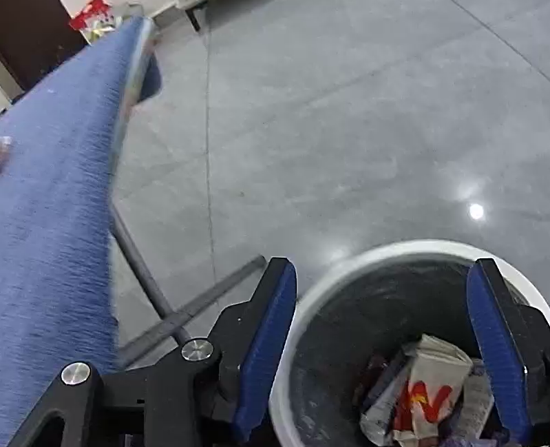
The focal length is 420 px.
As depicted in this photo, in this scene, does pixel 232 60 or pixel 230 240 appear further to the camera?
pixel 232 60

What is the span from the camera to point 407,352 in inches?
17.81

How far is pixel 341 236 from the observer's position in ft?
2.432

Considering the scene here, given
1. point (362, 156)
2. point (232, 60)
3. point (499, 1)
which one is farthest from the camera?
point (232, 60)

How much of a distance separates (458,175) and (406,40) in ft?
1.634

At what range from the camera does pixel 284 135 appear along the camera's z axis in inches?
38.61

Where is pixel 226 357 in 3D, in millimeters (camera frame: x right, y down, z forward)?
(-11, 27, 82)

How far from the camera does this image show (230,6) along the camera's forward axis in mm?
1692

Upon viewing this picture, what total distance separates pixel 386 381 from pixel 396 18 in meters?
1.016

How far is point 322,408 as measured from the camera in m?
0.389

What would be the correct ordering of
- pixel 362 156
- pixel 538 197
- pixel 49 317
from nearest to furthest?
1. pixel 49 317
2. pixel 538 197
3. pixel 362 156

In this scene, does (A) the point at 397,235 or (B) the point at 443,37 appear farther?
(B) the point at 443,37

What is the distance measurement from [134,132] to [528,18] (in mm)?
1248

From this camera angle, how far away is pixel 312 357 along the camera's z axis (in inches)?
15.54

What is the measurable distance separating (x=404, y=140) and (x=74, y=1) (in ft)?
6.063

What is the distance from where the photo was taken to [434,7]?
1032 mm

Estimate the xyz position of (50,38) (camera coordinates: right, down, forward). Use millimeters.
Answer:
(-1585, -1118, 2383)

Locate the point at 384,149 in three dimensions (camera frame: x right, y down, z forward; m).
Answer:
(0.215, -0.146, 0.811)

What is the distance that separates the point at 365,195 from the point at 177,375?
2.360 ft

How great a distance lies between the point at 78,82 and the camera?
0.439 meters

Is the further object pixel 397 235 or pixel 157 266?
pixel 157 266

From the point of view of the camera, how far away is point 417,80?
88.3cm

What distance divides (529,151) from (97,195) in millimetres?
689
